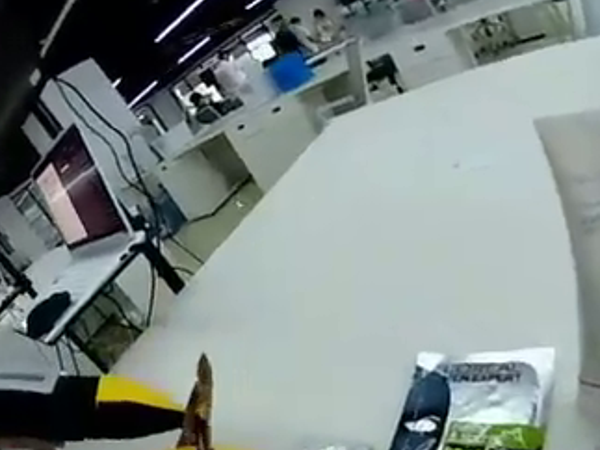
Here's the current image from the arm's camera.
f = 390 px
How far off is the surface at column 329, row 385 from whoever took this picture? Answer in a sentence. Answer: The z-distance from the camera to the surface at column 329, row 385 is 33.4 centimetres.
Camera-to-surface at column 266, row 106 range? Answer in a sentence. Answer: From the viewpoint of this photo, the surface at column 266, row 106 is 284.0 centimetres away.
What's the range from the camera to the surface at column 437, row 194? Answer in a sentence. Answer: The surface at column 437, row 194 is at a depth of 53.0 centimetres.
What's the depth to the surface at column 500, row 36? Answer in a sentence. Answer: The surface at column 500, row 36 lies at roughly 356.0 centimetres from the camera.
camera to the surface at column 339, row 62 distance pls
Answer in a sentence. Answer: The camera sees the surface at column 339, row 62 at a depth of 293.7 centimetres.
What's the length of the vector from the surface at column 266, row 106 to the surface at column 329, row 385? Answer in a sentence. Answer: The distance separating the surface at column 266, row 106 and the surface at column 329, row 385 is roughly 272.1 centimetres.
